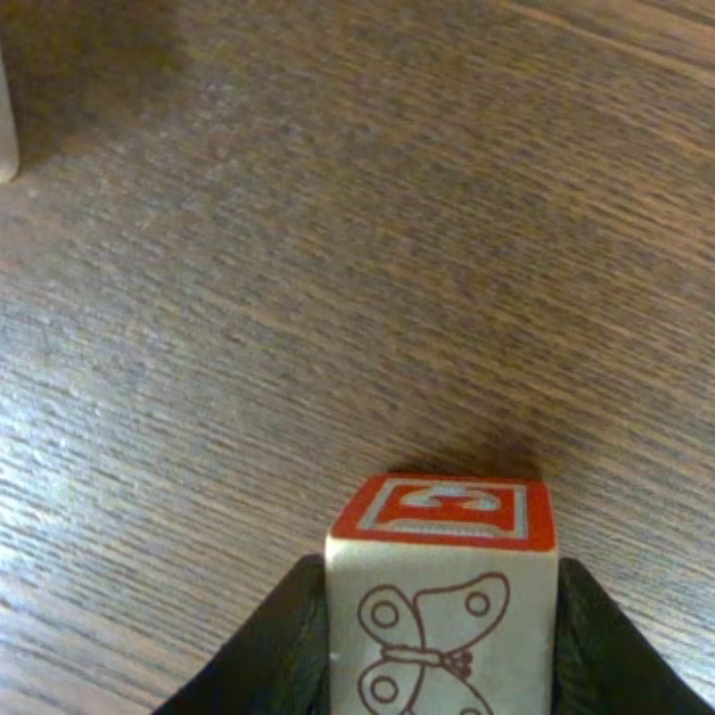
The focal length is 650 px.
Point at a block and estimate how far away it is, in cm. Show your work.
Pixel: (439, 553)
Edge pixels: (328, 594), (555, 594)
Span in the image = 555 − 328 = 227 px
Real span ≈ 2.9 cm
Distance from the camera = focal length × real span / span in the image = 650 × 2.9 / 227 = 8.3 cm
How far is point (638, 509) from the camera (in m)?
0.107
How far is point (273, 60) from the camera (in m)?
0.109
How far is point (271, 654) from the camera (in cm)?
6.5
